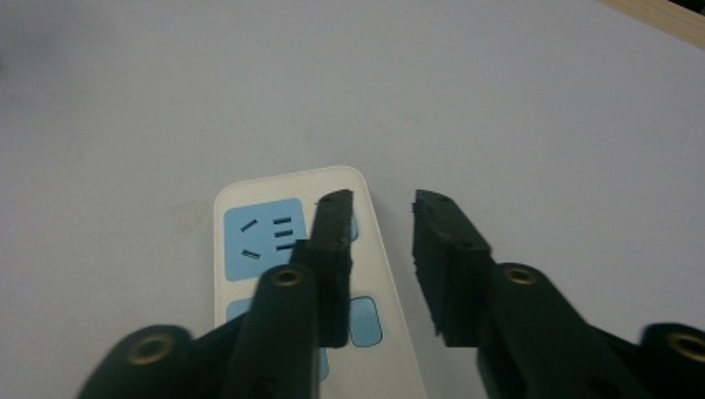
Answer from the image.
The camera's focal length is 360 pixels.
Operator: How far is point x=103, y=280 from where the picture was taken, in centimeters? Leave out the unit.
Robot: 17.1
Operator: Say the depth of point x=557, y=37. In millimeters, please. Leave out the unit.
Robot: 272
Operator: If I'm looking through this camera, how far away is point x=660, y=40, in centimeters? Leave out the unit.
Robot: 26.9
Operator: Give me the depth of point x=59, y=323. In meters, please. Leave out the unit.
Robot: 0.161
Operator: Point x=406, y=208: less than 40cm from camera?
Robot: Yes
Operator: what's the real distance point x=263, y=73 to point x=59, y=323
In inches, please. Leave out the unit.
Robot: 7.2
